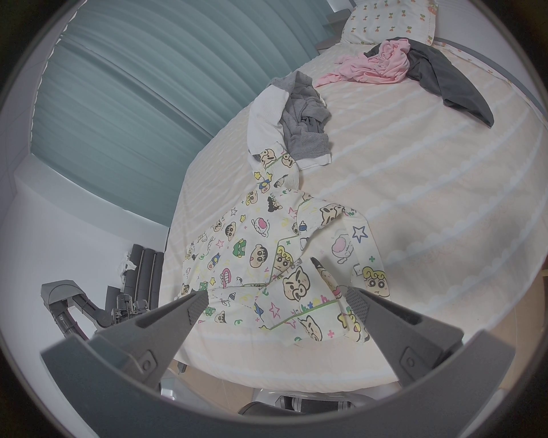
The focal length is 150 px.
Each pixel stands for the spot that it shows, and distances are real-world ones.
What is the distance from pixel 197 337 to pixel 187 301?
1.408ft

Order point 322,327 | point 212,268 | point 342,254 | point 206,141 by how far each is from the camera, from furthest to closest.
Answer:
point 206,141 > point 212,268 > point 342,254 > point 322,327

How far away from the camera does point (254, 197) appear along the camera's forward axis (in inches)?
15.16

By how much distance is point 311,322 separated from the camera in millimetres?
148

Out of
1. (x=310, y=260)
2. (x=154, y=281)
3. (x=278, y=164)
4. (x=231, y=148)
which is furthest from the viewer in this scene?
(x=154, y=281)

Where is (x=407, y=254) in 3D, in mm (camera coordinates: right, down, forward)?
(183, 48, 156)

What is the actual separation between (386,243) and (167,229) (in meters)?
2.583

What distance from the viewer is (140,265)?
149.3 cm

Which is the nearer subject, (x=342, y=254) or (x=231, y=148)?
(x=342, y=254)

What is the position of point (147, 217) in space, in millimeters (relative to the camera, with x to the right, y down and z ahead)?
(-1880, -23, 1805)

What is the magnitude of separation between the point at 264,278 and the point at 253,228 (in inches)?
4.95

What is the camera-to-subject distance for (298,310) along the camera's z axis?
175 millimetres

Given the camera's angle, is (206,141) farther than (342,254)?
Yes

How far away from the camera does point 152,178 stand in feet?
4.696

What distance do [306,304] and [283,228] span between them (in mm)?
159

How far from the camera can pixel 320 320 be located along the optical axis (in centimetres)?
14.1

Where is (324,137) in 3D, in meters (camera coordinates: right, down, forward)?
(0.107, -0.169, 0.275)

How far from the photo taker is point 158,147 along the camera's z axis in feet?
3.914

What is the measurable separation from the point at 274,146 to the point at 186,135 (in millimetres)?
1376

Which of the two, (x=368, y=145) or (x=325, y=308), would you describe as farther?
(x=368, y=145)

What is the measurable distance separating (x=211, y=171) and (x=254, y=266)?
64.1 cm

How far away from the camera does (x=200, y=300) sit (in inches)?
3.11

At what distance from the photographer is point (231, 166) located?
600 millimetres
